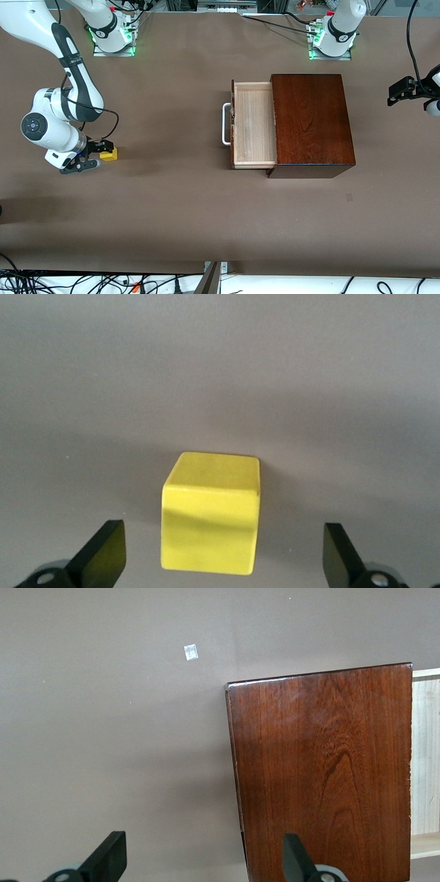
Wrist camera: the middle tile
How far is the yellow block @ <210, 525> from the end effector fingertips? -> ~1.3 cm
